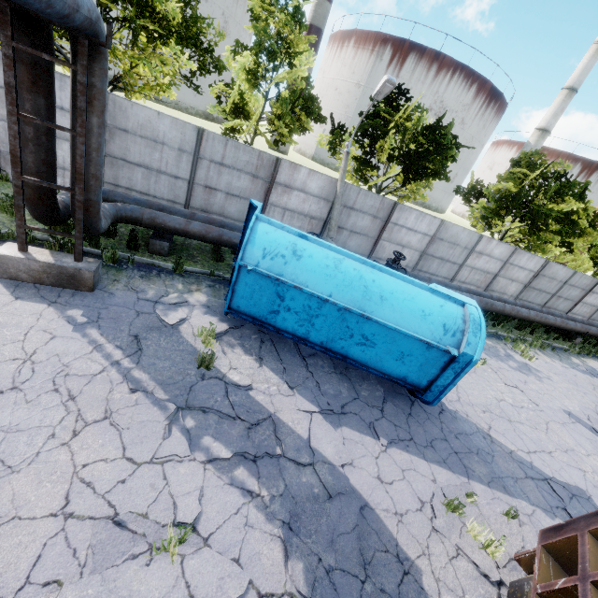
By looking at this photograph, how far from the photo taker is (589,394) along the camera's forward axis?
12453mm

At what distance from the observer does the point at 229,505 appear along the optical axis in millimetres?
4254

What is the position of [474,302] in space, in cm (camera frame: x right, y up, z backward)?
(421, -8, -719)

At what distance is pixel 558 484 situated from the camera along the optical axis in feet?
23.3

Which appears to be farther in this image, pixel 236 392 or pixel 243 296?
pixel 243 296

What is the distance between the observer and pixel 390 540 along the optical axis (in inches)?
183

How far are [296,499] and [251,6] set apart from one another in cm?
1907

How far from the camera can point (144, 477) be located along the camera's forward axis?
4172 millimetres

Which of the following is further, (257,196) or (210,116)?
(210,116)

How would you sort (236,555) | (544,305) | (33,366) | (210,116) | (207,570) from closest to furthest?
(207,570), (236,555), (33,366), (544,305), (210,116)

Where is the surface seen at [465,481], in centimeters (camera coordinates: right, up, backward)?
(344, -377, -617)

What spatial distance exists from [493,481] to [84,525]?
745 cm

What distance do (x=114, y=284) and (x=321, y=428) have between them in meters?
6.07

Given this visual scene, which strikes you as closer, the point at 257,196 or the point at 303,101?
the point at 257,196

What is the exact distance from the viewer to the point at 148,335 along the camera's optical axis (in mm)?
6293

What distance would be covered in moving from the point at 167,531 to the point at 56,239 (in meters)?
7.47

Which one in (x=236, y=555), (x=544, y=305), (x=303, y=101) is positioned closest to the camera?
(x=236, y=555)

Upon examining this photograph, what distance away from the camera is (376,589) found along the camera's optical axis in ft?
13.3

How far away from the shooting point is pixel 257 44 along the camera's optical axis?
14016 mm

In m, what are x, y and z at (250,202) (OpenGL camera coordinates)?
(-1.25, 2.51, -7.75)

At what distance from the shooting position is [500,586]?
15.3 feet

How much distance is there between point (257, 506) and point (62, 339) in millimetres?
4616

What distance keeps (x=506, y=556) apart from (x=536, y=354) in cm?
1229
